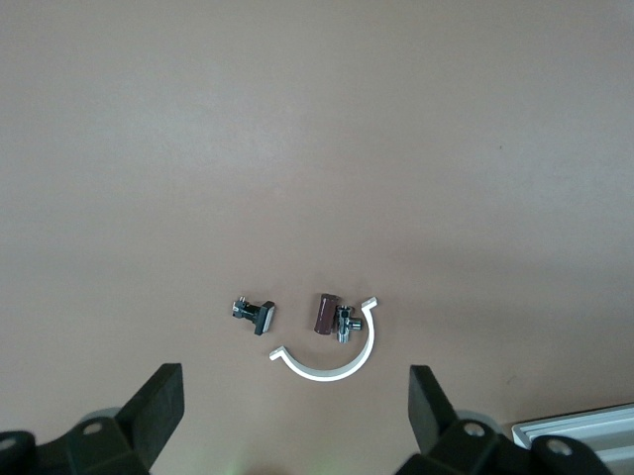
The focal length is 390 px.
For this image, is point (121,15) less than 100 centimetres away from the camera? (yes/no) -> Yes.
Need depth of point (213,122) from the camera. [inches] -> 23.6 inches.
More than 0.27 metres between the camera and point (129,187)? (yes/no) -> Yes.
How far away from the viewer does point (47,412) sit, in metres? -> 0.683 metres.
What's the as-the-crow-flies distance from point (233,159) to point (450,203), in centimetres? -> 34.9 centimetres.
